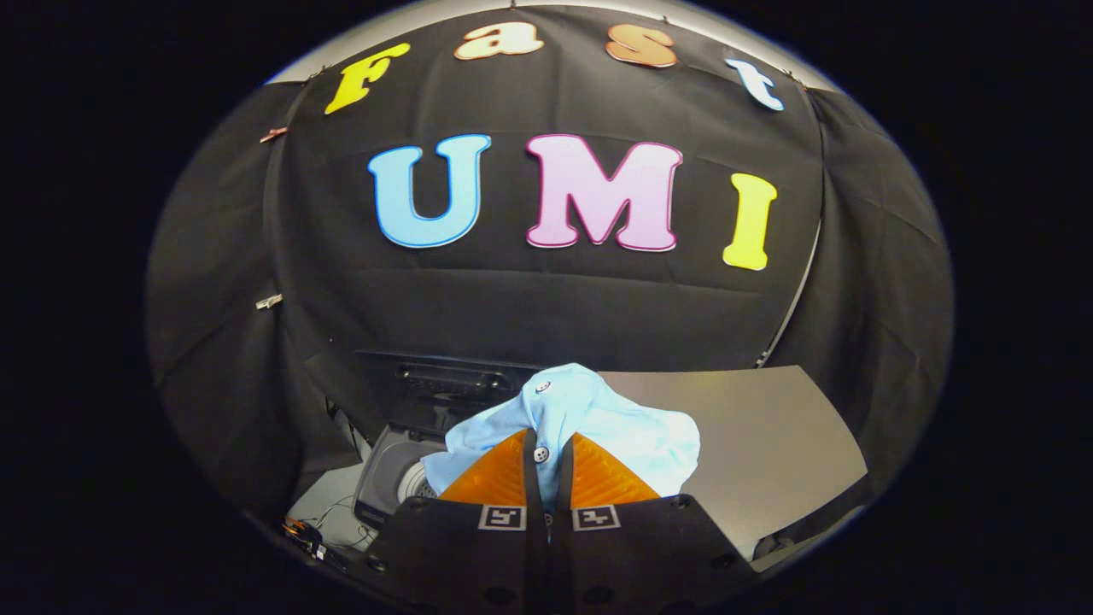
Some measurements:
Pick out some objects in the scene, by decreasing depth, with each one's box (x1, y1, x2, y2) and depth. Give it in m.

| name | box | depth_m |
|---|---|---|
| yellow letter I | [722, 173, 777, 271] | 0.597 |
| blue letter U | [367, 134, 491, 249] | 0.570 |
| pink letter M | [527, 134, 682, 252] | 0.533 |

